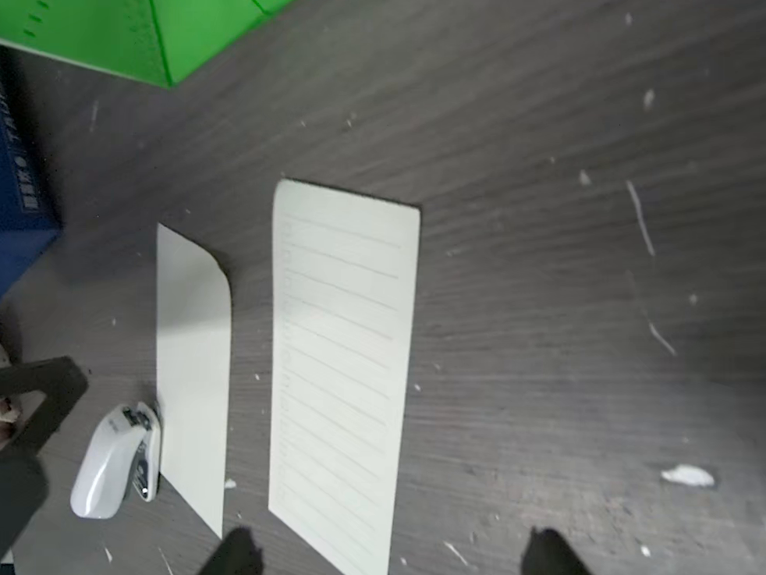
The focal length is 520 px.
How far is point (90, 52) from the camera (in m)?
0.177
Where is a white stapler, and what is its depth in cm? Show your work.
Location: (125, 437)
Edge pixels: (111, 516), (122, 404)
Apparent size = sqrt((122 - 111)^2 + (516 - 404)^2) = 113 px
Real size: about 5.9 cm
Depth = focal length * real size / apparent size = 520 * 5.9 / 113 = 27.2 cm
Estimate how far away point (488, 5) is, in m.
0.140
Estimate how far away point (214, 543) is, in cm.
27.2
